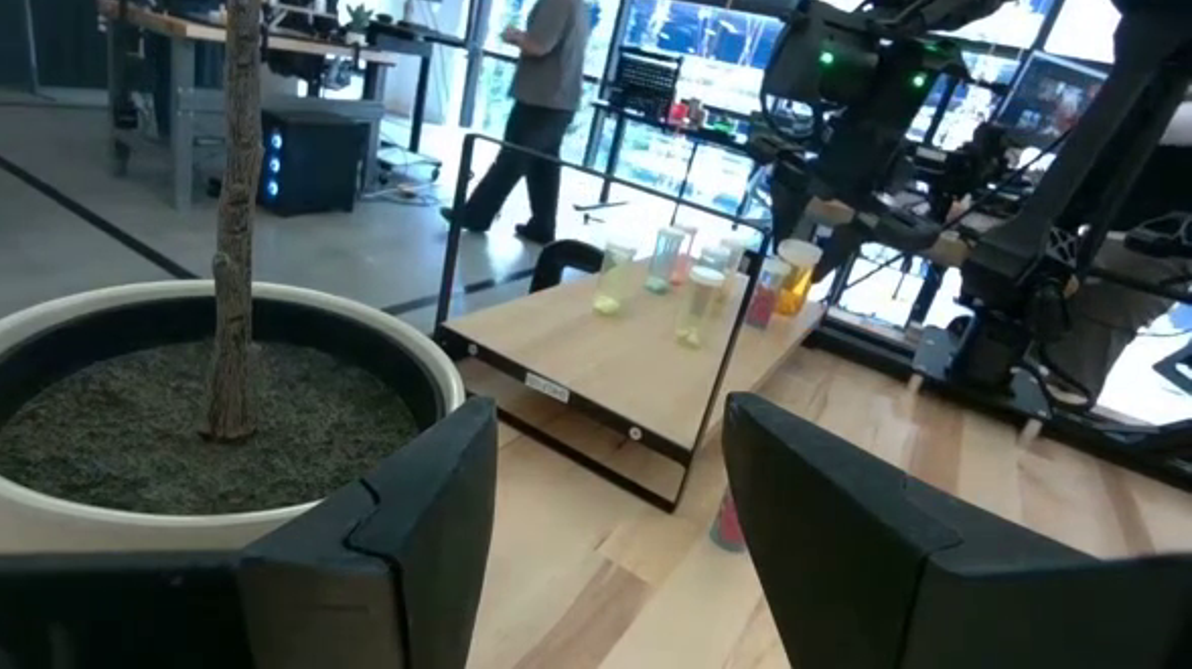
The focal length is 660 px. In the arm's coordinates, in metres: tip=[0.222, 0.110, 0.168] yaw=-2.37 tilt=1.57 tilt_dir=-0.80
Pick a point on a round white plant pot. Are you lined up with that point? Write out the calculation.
Round white plant pot: at (9, 519)
Spot straight below the gripper: below the picture
Offset right in the picture ≈ -0.108 m
Offset up in the picture ≈ 0.011 m
Picture right, in the arm's axes = (cos(yaw), sin(yaw)) = (cos(-2.37), sin(-2.37)) = (-0.717, -0.697)
Picture up, in the arm's axes = (-sin(yaw), cos(yaw)) = (0.697, -0.717)
Move = offset right * picture right + offset up * picture up = -0.108 * (-0.717, -0.697) + 0.011 * (0.697, -0.717) = (0.085, 0.067) m
New position = tip + move = (0.222, 0.110) + (0.085, 0.067) = (0.307, 0.177) m
Length of the move = sqrt(0.085^2 + 0.067^2) = 0.108 m
Lined up (within 0.02 m)? 0.108 >= 0.02, so no
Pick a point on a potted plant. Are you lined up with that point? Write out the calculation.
Potted plant: at (126, 436)
Spot straight below the gripper: below the picture
Offset right in the picture ≈ -0.113 m
Offset up in the picture ≈ 0.056 m
Picture right, in the arm's axes = (cos(yaw), sin(yaw)) = (cos(-2.37), sin(-2.37)) = (-0.717, -0.697)
Picture up, in the arm's axes = (-sin(yaw), cos(yaw)) = (0.697, -0.717)
Move = offset right * picture right + offset up * picture up = -0.113 * (-0.717, -0.697) + 0.056 * (0.697, -0.717) = (0.120, 0.039) m
New position = tip + move = (0.222, 0.110) + (0.120, 0.039) = (0.342, 0.149) m
Length of the move = sqrt(0.120^2 + 0.039^2) = 0.126 m
Lined up (within 0.02 m)? 0.126 >= 0.02, so no
